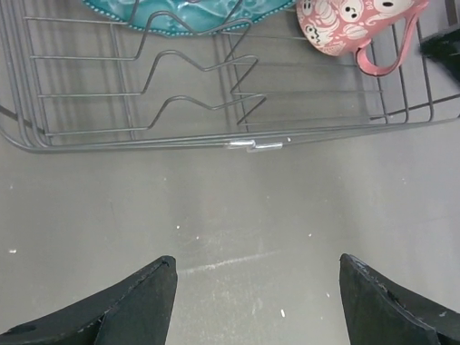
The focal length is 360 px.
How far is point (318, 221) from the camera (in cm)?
40.0
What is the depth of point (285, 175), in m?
0.384
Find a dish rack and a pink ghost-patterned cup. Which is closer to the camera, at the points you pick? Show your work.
Dish rack: at (97, 83), depth ≈ 30.2 cm
Pink ghost-patterned cup: at (338, 27), depth ≈ 35.2 cm
Comparison: 30.2 < 35.2
Closer to the camera: dish rack
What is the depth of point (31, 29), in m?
0.281
